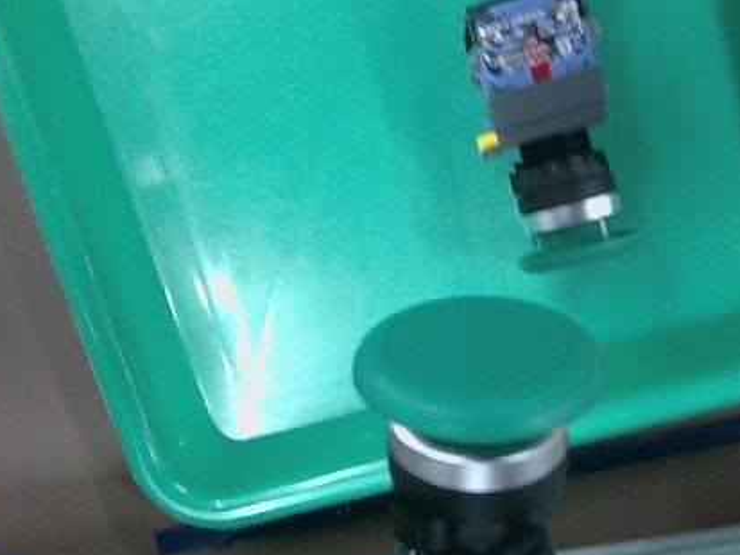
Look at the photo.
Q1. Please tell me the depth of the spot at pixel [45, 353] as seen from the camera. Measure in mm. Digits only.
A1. 292

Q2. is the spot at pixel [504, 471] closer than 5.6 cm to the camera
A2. no

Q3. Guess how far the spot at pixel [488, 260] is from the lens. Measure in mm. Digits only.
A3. 273

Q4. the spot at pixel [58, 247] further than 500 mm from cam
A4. no

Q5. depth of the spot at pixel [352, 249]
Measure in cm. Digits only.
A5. 27.6

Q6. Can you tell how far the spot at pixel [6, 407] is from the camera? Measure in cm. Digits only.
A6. 29.6

